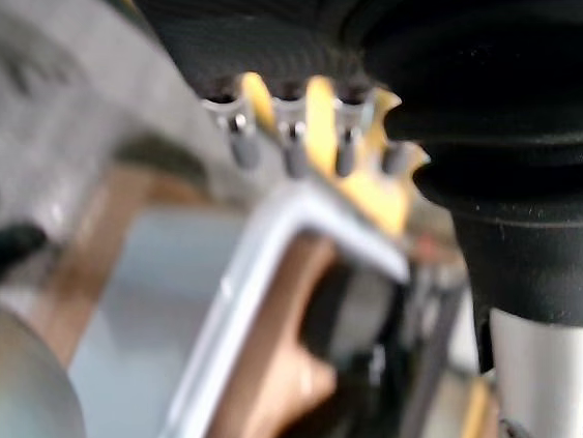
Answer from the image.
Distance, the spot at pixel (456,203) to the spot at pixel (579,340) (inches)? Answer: 1.8in.
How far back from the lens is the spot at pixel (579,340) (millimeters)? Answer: 71mm.
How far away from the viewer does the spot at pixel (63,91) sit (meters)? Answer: 0.549m.
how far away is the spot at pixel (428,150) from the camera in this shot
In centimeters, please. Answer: 7.4cm.
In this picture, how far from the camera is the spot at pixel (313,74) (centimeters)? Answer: 9.3cm.
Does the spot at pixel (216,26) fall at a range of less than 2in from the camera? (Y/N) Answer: N.
